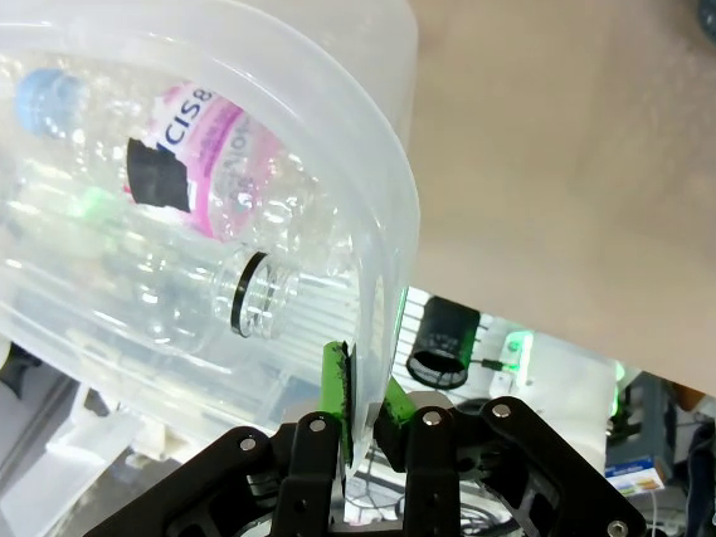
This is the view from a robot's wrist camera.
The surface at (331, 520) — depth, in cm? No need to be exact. 8cm
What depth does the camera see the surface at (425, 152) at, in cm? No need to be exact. 32cm
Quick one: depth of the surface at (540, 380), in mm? 504mm
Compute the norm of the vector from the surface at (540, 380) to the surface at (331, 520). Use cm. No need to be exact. 48cm
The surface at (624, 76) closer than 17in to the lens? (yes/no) Yes
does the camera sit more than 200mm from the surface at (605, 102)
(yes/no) Yes
